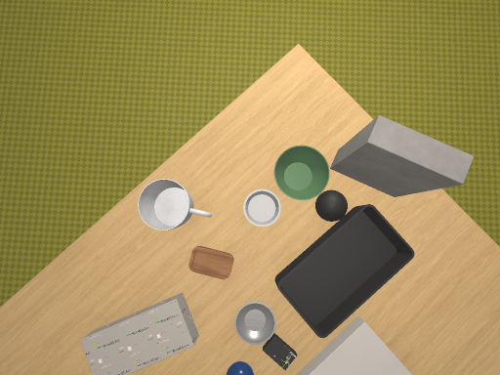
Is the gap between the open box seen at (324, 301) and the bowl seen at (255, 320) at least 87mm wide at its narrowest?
no
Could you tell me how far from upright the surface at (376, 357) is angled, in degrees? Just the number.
90
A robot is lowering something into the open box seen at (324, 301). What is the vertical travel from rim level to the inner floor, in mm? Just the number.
69
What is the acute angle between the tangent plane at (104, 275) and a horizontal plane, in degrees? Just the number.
0
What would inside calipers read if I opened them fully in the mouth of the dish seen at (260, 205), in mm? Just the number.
73
